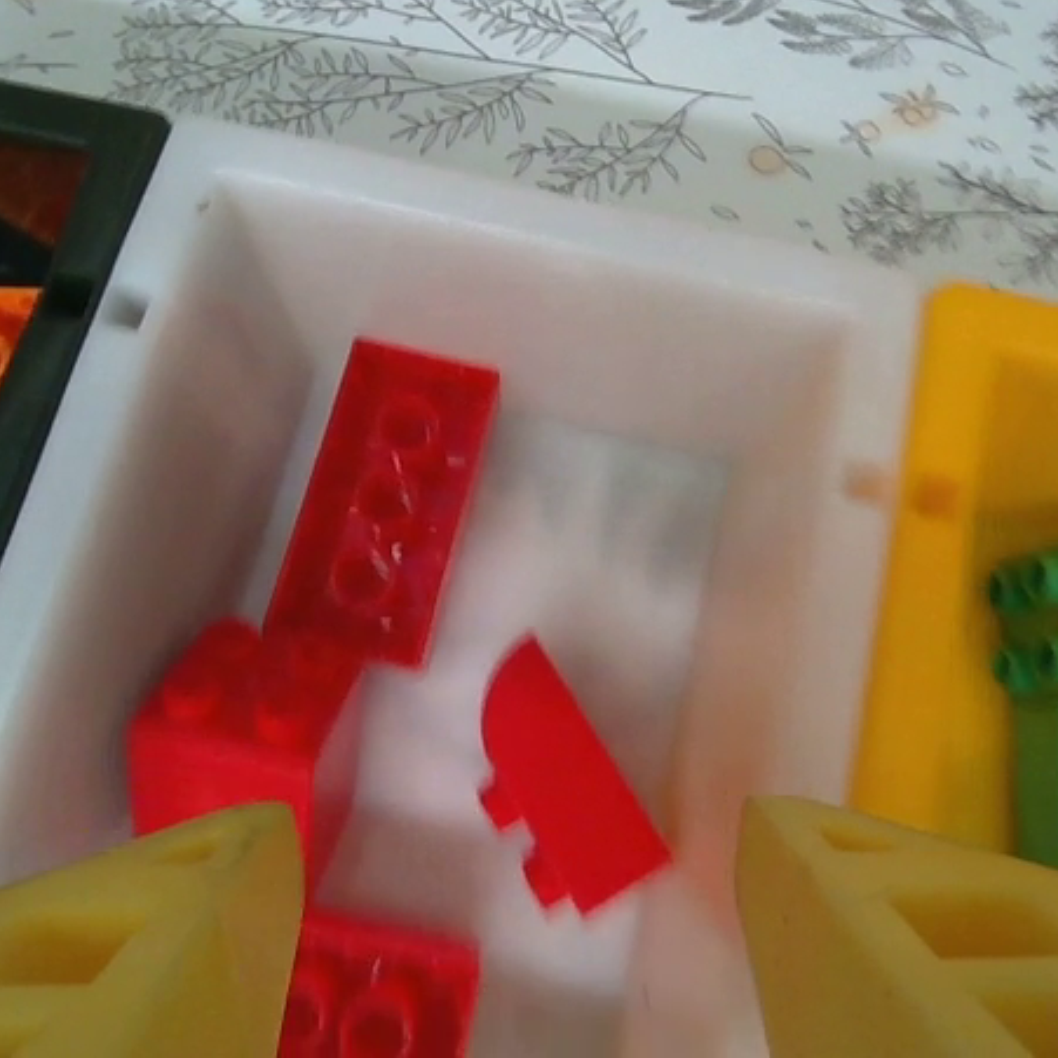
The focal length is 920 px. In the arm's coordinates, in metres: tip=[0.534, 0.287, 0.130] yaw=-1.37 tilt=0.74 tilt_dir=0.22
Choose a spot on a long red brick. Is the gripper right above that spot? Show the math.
Long red brick: at (390, 503)
Where the gripper would land: (521, 817)
Error right in the picture ~ -0.025 m
Error up in the picture ~ 0.059 m
Picture right, in the arm's axes = (cos(yaw), sin(yaw)) = (cos(-1.37), sin(-1.37)) = (0.199, -0.980)
Picture up, in the arm's axes = (-sin(yaw), cos(yaw)) = (0.980, 0.199)
Move = error right * picture right + error up * picture up = -0.025 * (0.199, -0.980) + 0.059 * (0.980, 0.199) = (0.053, 0.036) m
Goal = tip + move = (0.534, 0.287) + (0.053, 0.036) = (0.587, 0.323) m
Distance to move = sqrt(0.053**2 + 0.036**2) = 0.064 m
Lined up (within 0.02 m)? 0.064 >= 0.02, so no
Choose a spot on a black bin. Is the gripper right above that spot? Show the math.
Black bin: at (12, 498)
Where the gripper would land: (521, 817)
Error right in the picture ~ -0.071 m
Error up in the picture ~ 0.045 m
Picture right, in the arm's axes = (cos(yaw), sin(yaw)) = (cos(-1.37), sin(-1.37)) = (0.199, -0.980)
Picture up, in the arm's axes = (-sin(yaw), cos(yaw)) = (0.980, 0.199)
Move = error right * picture right + error up * picture up = -0.071 * (0.199, -0.980) + 0.045 * (0.980, 0.199) = (0.030, 0.079) m
Goal = tip + move = (0.534, 0.287) + (0.030, 0.079) = (0.564, 0.366) m
Distance to move = sqrt(0.030**2 + 0.079**2) = 0.085 m
Lined up (within 0.02 m)? 0.085 >= 0.02, so no
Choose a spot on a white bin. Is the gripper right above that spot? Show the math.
White bin: at (784, 521)
Where the gripper would land: (521, 817)
Error right in the picture ~ 0.043 m
Error up in the picture ~ 0.045 m
Picture right, in the arm's axes = (cos(yaw), sin(yaw)) = (cos(-1.37), sin(-1.37)) = (0.199, -0.980)
Picture up, in the arm's axes = (-sin(yaw), cos(yaw)) = (0.980, 0.199)
Move = error right * picture right + error up * picture up = 0.043 * (0.199, -0.980) + 0.045 * (0.980, 0.199) = (0.053, -0.033) m
Goal = tip + move = (0.534, 0.287) + (0.053, -0.033) = (0.587, 0.254) m
Distance to move = sqrt(0.053**2 + (-0.033)**2) = 0.062 m
Lined up (within 0.02 m)? 0.062 >= 0.02, so no
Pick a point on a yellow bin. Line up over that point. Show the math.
Yellow bin: at (925, 568)
Where the gripper would land: (521, 817)
Error right in the picture ~ 0.057 m
Error up in the picture ~ 0.033 m
Picture right, in the arm's axes = (cos(yaw), sin(yaw)) = (cos(-1.37), sin(-1.37)) = (0.199, -0.980)
Picture up, in the arm's axes = (-sin(yaw), cos(yaw)) = (0.980, 0.199)
Move = error right * picture right + error up * picture up = 0.057 * (0.199, -0.980) + 0.033 * (0.980, 0.199) = (0.044, -0.049) m
Goal = tip + move = (0.534, 0.287) + (0.044, -0.049) = (0.578, 0.238) m
Distance to move = sqrt(0.044**2 + (-0.049)**2) = 0.066 m
Lined up before moving (within 0.02 m)? 0.066 >= 0.02, so no
